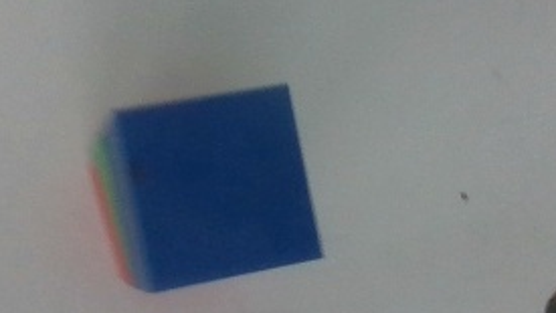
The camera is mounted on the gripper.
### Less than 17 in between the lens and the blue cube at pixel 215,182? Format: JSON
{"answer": true}

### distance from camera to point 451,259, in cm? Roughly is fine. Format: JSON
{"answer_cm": 41}

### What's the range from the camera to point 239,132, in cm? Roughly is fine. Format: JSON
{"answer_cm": 26}

